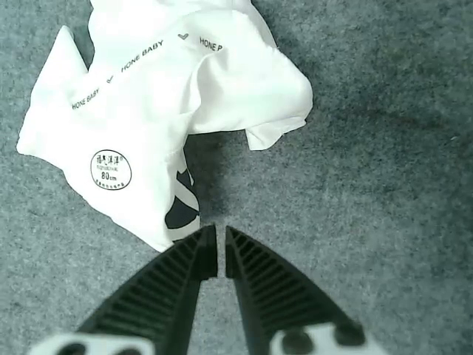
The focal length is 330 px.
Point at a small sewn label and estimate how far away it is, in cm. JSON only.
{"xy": [111, 169], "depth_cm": 17.7}
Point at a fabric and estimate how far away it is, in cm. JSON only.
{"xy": [182, 68], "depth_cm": 17.2}
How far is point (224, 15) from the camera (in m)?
0.187
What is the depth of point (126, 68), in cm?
17.9
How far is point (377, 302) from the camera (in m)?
0.233
